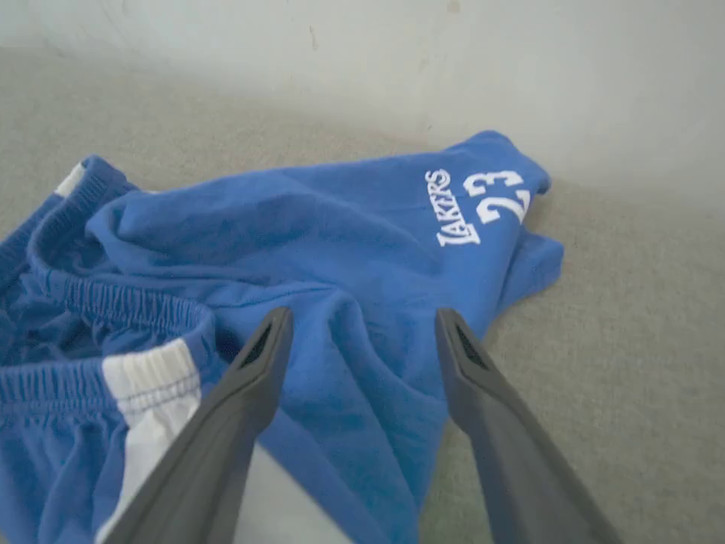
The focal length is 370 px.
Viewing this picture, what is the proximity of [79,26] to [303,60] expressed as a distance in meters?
0.31

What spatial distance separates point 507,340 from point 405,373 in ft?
0.20

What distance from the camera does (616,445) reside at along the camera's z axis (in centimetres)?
16.1

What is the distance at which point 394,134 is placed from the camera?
411mm

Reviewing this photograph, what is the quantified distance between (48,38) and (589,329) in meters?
0.70

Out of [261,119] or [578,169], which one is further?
[578,169]

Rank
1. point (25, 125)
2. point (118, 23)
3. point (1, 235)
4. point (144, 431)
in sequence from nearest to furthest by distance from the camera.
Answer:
point (144, 431), point (1, 235), point (25, 125), point (118, 23)

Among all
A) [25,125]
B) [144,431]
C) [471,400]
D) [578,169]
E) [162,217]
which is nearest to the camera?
[471,400]

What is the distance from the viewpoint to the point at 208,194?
17.6 cm

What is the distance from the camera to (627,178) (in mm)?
350

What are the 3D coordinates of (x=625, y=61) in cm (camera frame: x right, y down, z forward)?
(20.0, -16.0, 27.4)

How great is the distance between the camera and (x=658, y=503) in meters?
0.15

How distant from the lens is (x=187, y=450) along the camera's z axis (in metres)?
0.07

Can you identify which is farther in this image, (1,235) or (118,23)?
(118,23)

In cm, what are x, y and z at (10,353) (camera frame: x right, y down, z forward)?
(-14.4, 3.4, 14.8)

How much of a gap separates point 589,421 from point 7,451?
22.3cm

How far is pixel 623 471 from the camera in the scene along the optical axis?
0.511ft

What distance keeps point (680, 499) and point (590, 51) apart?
29.6 centimetres

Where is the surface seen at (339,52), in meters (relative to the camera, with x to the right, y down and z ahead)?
(-0.022, -0.212, 0.357)

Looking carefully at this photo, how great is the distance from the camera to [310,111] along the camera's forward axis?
42.9 cm

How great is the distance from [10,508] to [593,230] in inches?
11.85

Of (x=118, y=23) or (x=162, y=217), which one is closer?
(x=162, y=217)

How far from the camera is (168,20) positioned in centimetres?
39.6
